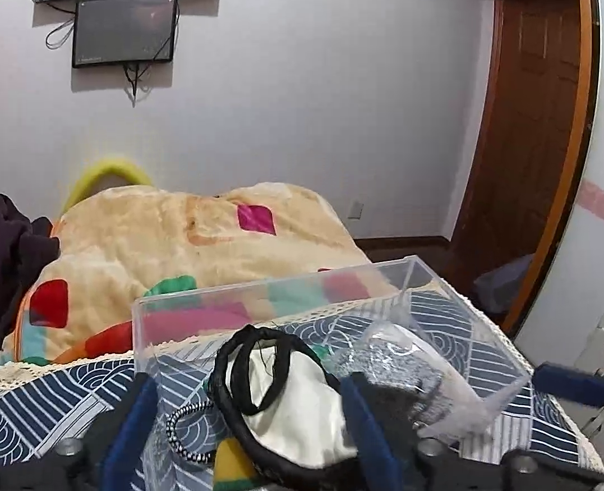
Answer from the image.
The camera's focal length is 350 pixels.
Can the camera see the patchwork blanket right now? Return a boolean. True
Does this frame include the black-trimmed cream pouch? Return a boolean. True
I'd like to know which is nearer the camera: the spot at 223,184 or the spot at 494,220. spot at 223,184
